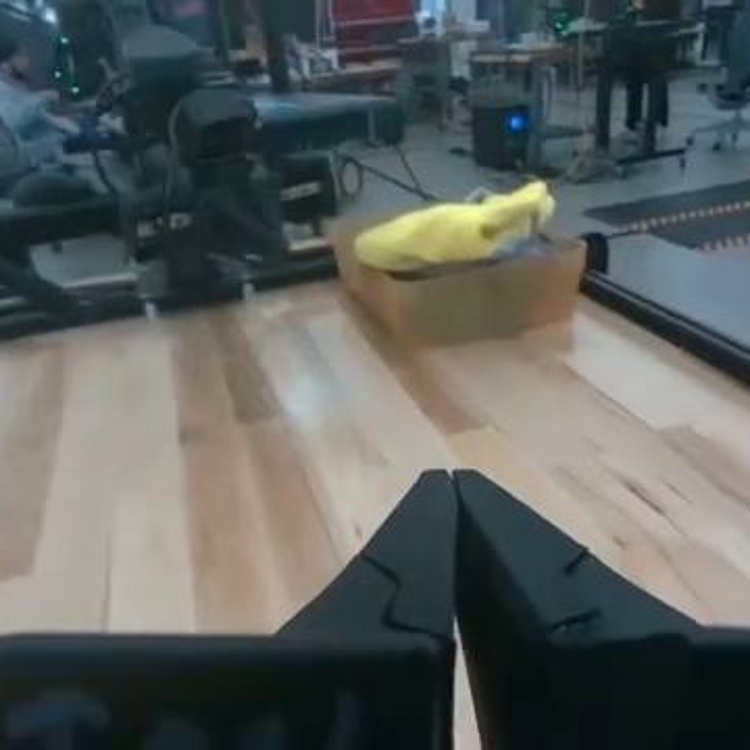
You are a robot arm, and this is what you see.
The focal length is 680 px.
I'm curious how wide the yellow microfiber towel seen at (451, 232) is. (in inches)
2 in
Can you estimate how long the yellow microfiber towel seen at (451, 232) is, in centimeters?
17 cm
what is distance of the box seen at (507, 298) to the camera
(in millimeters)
590 mm
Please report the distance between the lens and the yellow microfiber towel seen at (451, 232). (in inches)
22 in
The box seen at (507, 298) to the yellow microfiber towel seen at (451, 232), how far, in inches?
3 in
